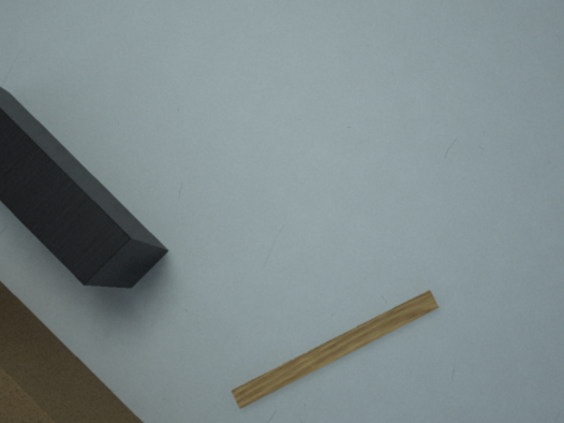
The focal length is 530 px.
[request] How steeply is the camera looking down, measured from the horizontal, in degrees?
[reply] 80
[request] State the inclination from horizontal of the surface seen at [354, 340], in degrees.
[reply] 0
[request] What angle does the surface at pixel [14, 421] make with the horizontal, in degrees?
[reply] 0
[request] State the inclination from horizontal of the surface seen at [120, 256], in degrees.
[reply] 89
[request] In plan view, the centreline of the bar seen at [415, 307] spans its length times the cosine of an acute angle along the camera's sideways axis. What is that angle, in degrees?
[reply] 26
